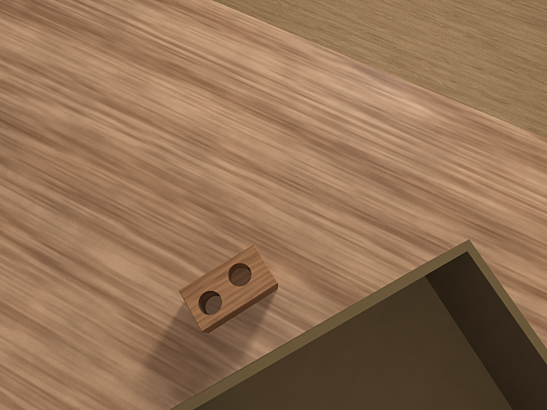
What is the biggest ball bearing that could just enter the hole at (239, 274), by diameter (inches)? 0.6
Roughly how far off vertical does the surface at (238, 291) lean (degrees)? 90
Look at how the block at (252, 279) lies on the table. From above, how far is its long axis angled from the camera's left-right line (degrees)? 32
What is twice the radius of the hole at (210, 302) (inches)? 0.6
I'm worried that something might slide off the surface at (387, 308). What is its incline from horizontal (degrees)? 0
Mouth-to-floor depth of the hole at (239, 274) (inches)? 0.8
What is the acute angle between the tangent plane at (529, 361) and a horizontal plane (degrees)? 90
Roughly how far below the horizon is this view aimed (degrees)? 72
